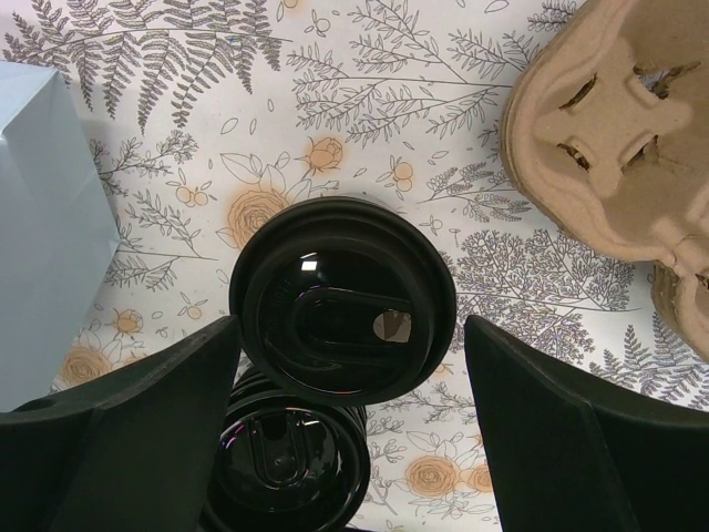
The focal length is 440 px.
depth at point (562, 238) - 25.2 centimeters
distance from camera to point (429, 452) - 31.2 centimeters
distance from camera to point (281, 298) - 16.0 centimeters
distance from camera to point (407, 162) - 24.3 centimeters
